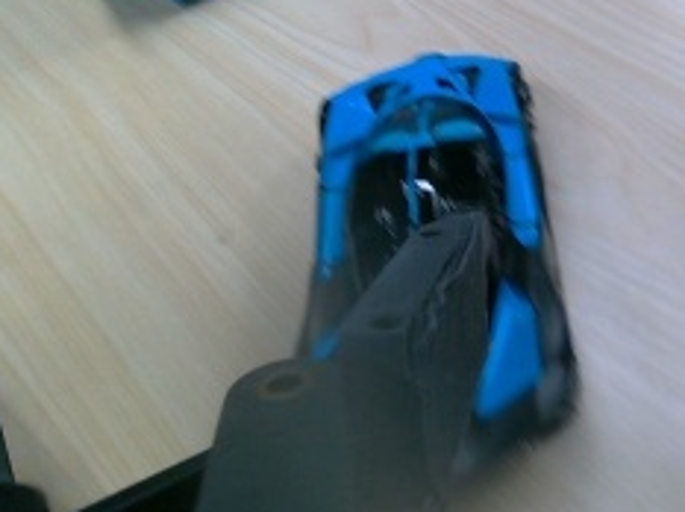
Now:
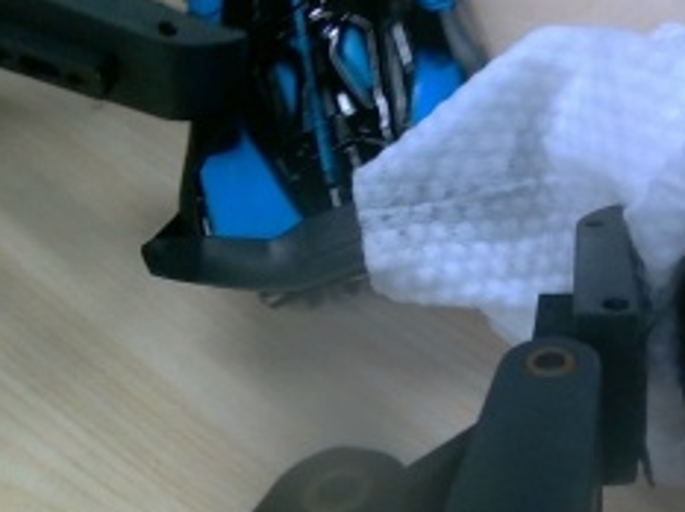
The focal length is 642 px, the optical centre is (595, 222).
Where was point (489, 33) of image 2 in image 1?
[561, 239]
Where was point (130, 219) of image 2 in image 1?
[227, 347]
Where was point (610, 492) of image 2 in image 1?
out of view
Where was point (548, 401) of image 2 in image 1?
on the gripper
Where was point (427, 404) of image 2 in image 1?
out of view
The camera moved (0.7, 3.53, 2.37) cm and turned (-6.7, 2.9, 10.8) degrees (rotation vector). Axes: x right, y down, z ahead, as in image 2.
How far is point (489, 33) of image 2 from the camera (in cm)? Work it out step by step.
Match in image 1: (561, 239)
Lens distortion: small
Without the rotation = (561, 239) rotated by (6.7, -2.9, -10.8) degrees = (525, 173)
Parallax in y = 173 - 33 = 140 px
Pixels from centre = 173 - 222 = -49 px
Depth = (focal length * move down - pixels from centre * move ahead) / parallax = (642 * 3.53 - (-49) * 2.37) / 140 = (2266.26 - (-116.13)) / 140 = 2382.39 / 140 = 17.0 cm
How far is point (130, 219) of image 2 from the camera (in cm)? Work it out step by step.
Match in image 1: (227, 347)
Lens distortion: small
Without the rotation = (227, 347) rotated by (6.7, -2.9, -10.8) degrees = (215, 343)
Parallax in y = 343 - 219 = 124 px
Pixels from centre = 343 - 222 = 121 px
Depth = (focal length * move down - pixels from centre * move ahead) / parallax = (642 * 3.53 - 121 * 2.37) / 124 = (2266.26 - 286.77) / 124 = 1979.49 / 124 = 16.0 cm
